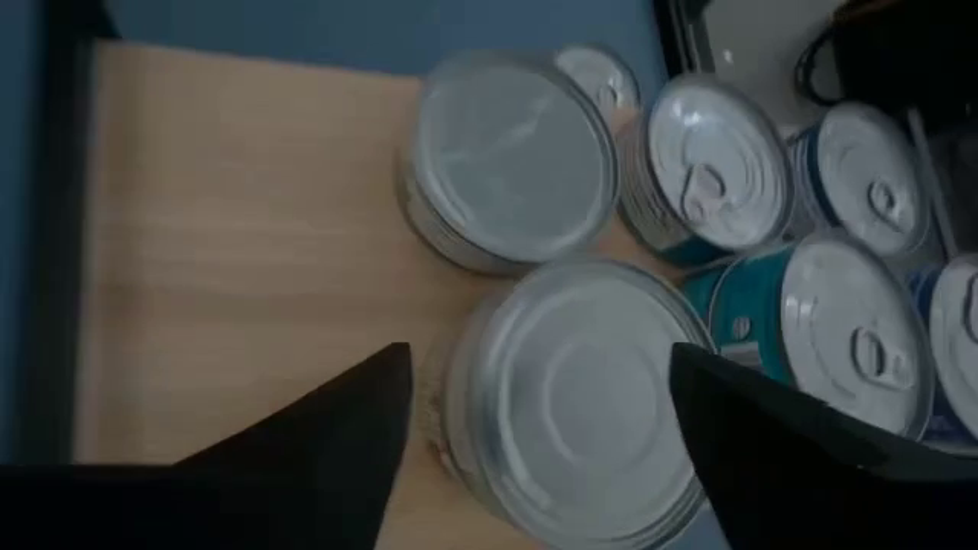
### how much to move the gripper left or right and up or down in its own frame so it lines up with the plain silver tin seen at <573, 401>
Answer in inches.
right: 0.5in; down: 1.0in

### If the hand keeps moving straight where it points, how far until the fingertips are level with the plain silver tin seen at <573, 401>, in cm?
2.1cm

